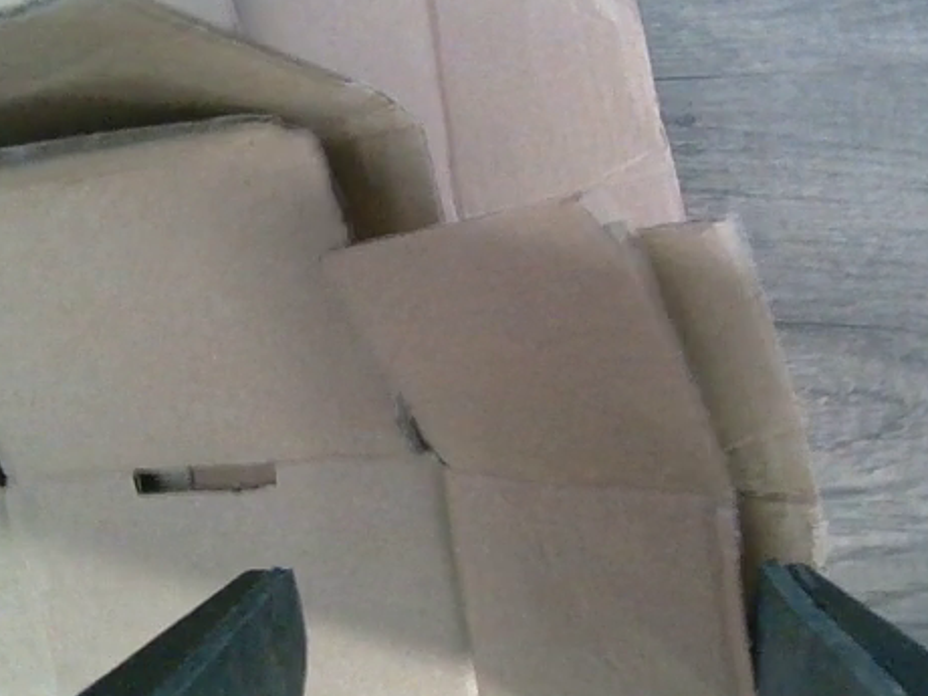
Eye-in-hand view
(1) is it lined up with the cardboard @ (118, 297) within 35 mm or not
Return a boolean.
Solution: False
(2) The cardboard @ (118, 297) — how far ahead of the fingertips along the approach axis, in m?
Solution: 0.073
